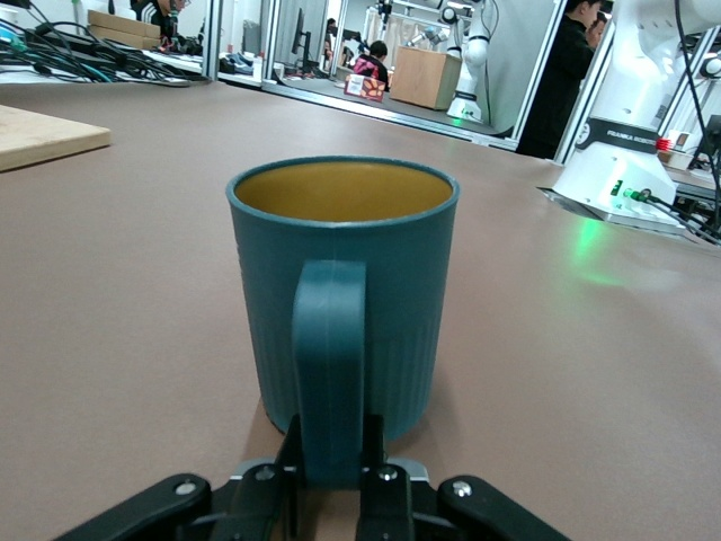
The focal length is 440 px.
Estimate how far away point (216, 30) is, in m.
1.33
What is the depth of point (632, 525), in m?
0.17
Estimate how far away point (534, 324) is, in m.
0.31
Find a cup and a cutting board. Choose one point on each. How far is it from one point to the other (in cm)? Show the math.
Cup: at (344, 236), depth ~ 12.0 cm
Cutting board: at (34, 138), depth ~ 40.4 cm
Gap in the image plane ~ 32.4 cm
Depth gap = 40.4 - 12.0 = 28.4 cm
Total distance = sqrt(gap in the image plane**2 + depth gap**2) = sqrt(32.4**2 + 28.4**2) = 43.1 cm
